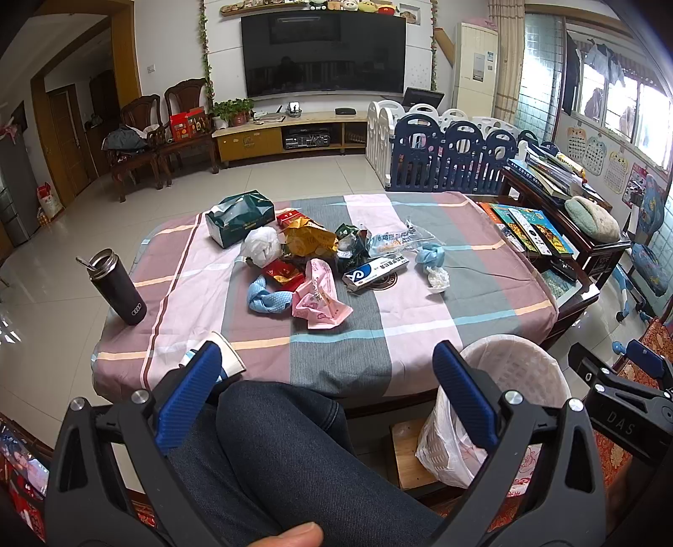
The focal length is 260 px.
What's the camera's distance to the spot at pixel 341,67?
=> roughly 202.3 cm
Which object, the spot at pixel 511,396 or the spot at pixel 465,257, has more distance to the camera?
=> the spot at pixel 465,257
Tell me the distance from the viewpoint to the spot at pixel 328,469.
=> roughly 20.0 cm
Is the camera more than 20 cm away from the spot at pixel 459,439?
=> yes
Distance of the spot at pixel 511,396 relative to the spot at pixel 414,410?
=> roughly 73.6 cm
